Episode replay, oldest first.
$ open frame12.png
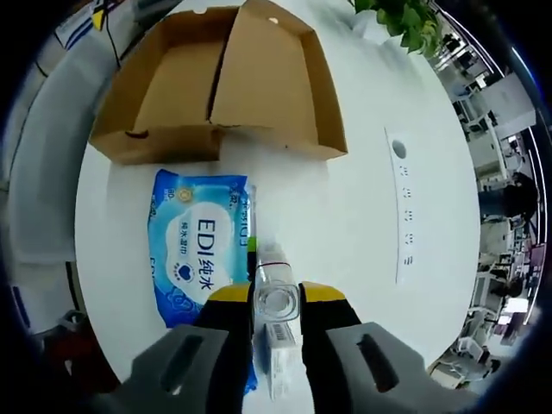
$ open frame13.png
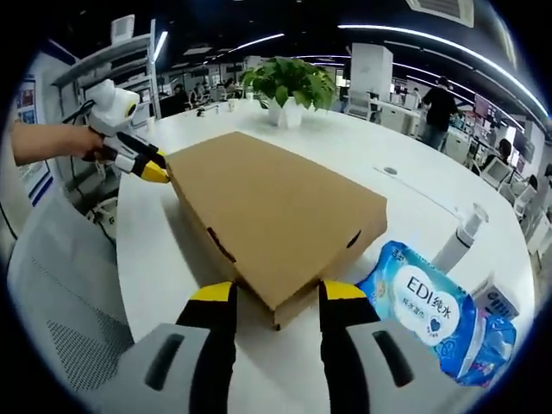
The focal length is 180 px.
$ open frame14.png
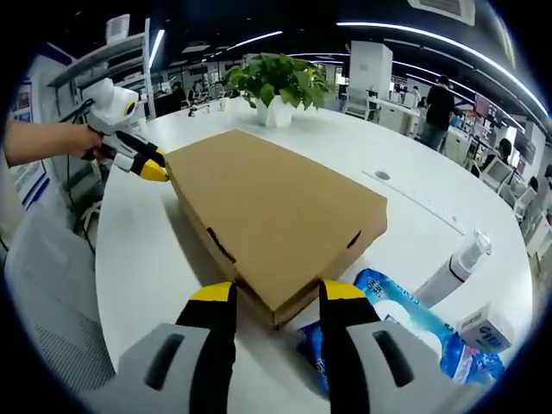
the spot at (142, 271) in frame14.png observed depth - 0.188 m.
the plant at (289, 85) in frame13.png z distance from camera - 0.540 m.
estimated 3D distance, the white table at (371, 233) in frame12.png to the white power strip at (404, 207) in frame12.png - 0.095 m.
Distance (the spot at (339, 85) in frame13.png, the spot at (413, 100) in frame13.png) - 2.374 m.
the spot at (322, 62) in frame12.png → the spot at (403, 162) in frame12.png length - 0.236 m.
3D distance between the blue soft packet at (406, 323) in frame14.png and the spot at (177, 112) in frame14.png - 1.730 m.
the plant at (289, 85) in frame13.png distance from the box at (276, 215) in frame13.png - 0.584 m.
